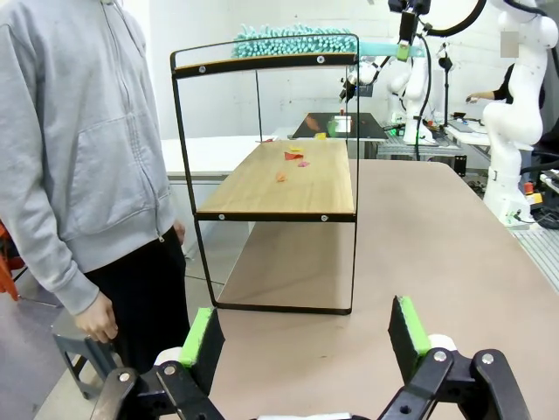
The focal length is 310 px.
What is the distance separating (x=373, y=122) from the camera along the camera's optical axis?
2.207 metres

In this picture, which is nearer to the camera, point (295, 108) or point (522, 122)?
point (522, 122)

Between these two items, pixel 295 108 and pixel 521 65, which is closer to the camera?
pixel 521 65

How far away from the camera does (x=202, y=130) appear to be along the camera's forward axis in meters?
2.500

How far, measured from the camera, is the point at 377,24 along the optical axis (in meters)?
2.796

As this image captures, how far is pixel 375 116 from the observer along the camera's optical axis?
314.4cm

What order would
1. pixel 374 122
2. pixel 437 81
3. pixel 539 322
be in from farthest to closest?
pixel 437 81, pixel 374 122, pixel 539 322

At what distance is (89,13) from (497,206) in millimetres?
1198

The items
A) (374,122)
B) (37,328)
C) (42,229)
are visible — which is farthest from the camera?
(374,122)

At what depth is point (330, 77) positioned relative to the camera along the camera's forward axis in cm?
313.1

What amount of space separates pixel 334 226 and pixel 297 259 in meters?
0.146

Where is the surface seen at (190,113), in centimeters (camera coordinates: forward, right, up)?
(227.5, -74.1, 87.5)

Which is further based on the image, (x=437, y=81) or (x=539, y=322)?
(x=437, y=81)

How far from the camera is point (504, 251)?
1.749 feet

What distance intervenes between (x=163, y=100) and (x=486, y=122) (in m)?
1.834

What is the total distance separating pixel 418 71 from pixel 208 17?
185.2 cm

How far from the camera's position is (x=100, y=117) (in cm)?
47.3

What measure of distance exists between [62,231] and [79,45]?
13.01 inches

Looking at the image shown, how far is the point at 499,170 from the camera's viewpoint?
0.840m

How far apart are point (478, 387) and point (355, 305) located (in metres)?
0.376

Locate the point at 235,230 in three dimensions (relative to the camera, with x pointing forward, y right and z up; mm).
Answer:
(2418, -393, -35)

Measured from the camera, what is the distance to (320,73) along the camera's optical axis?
3.128 meters

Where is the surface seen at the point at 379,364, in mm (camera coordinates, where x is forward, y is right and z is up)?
(349, 114, -169)
